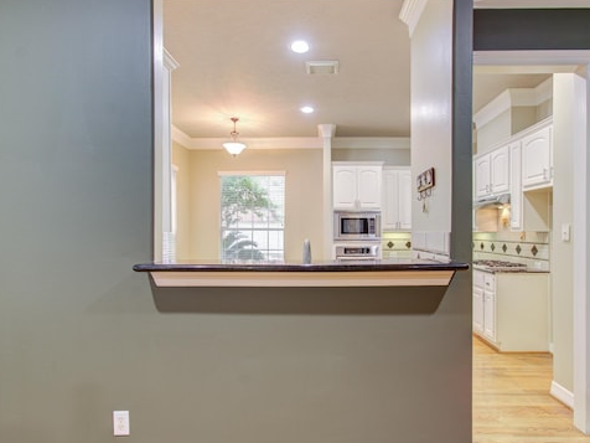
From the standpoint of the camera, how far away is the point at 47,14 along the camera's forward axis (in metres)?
1.96

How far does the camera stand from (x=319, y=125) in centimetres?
603

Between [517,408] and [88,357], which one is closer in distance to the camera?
[88,357]

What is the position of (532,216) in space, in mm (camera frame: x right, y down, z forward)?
(2420, -50, 3980)

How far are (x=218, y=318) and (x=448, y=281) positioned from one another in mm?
1055

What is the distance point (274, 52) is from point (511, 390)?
3.35m

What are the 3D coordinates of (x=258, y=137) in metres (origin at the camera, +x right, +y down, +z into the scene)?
(-0.59, -1.39, 6.78)

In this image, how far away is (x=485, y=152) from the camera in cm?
485

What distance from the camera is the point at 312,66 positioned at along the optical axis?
3.82 m

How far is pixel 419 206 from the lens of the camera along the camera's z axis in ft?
8.64

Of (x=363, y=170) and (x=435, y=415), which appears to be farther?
(x=363, y=170)

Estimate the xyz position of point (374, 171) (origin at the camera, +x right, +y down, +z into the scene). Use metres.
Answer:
(1.25, -0.76, 6.22)

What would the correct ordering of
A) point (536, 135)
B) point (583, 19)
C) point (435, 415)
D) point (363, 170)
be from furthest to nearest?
point (363, 170)
point (536, 135)
point (583, 19)
point (435, 415)

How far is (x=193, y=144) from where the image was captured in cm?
702

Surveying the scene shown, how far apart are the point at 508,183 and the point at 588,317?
2.29m

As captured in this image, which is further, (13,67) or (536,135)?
(536,135)

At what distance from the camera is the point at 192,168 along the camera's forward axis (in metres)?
7.10

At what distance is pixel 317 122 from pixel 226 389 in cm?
458

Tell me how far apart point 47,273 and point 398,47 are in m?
2.99

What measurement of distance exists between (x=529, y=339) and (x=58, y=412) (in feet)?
13.0

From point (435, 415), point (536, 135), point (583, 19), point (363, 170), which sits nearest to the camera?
point (435, 415)

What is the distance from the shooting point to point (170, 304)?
1894mm

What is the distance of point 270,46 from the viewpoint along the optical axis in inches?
136
